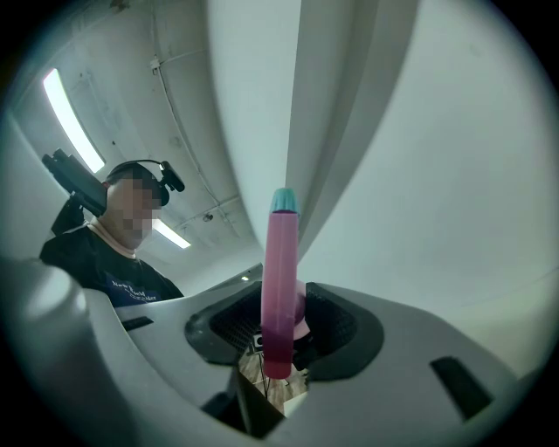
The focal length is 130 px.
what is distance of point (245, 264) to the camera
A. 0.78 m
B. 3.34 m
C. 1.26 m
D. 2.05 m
B
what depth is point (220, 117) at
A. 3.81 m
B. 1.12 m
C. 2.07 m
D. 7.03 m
B
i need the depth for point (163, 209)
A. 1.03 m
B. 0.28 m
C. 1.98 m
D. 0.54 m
C
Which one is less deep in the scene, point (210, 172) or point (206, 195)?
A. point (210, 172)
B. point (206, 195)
A
